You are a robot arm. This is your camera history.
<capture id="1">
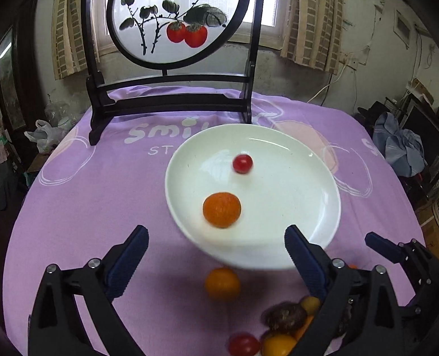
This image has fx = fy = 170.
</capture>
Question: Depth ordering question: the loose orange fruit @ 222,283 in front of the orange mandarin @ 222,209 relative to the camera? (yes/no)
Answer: yes

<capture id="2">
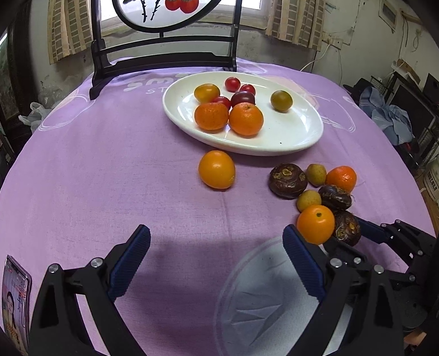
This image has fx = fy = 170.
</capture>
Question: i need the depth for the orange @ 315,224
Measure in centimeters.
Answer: about 13.0 centimeters

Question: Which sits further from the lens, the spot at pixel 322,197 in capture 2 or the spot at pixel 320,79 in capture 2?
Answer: the spot at pixel 320,79 in capture 2

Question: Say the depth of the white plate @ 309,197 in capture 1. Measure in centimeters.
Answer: about 24.4 centimeters

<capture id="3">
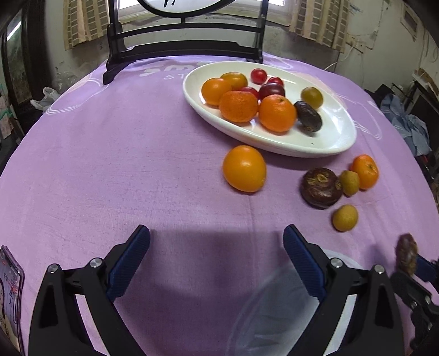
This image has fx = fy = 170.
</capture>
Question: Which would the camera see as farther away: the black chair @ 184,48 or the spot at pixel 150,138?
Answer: the black chair @ 184,48

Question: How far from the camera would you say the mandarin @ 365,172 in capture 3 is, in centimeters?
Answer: about 15.1 centimeters

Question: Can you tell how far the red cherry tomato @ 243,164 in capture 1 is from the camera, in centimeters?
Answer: about 25.9 centimeters

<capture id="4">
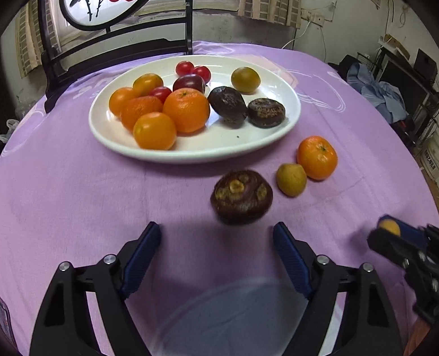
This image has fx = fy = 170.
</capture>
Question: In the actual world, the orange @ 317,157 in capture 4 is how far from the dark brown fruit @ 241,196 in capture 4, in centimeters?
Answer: about 8.3 centimeters

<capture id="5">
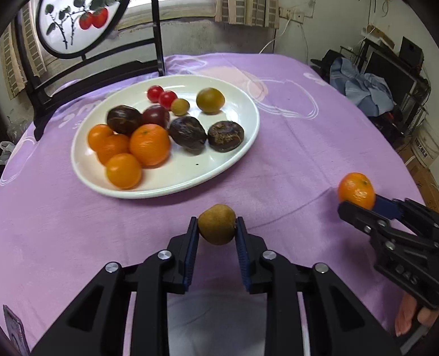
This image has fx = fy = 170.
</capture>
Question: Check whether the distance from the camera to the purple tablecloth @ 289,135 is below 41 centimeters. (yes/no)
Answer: yes

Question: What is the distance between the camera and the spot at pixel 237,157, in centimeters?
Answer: about 15.5 centimeters

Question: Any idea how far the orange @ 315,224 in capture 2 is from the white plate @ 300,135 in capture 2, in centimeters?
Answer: about 15.5 centimeters

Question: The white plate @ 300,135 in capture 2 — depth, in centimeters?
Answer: about 23.8 centimeters

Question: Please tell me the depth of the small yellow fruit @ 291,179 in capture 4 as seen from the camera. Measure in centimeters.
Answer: about 12.7 centimeters

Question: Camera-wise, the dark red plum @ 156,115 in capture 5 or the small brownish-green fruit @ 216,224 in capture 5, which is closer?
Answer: the small brownish-green fruit

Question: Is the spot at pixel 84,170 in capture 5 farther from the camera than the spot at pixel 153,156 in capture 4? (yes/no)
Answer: yes

